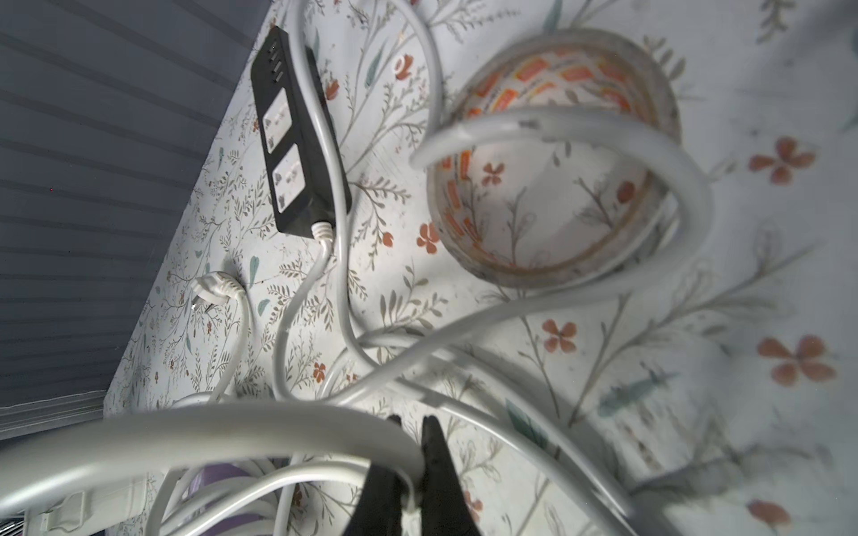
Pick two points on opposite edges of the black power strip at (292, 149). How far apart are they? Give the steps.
Physical size ~ 16.2 cm
Edges: (272, 28), (308, 237)
Size in pixels = sqrt((308 - 272)**2 + (237 - 28)**2) = 212 px
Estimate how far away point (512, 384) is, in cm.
13.0
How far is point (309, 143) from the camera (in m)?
0.20
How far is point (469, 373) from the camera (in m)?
0.15
